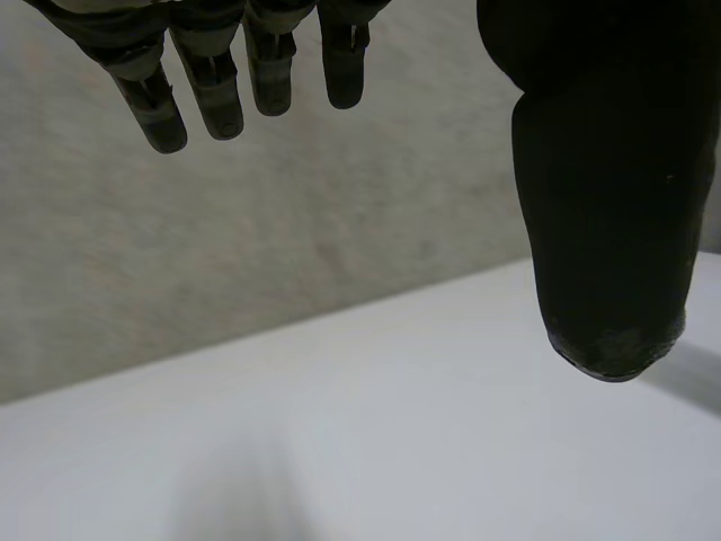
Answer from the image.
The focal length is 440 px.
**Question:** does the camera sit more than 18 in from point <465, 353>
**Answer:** yep

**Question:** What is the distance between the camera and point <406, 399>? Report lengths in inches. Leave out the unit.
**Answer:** 21.3

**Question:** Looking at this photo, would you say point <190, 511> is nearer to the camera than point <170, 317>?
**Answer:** yep

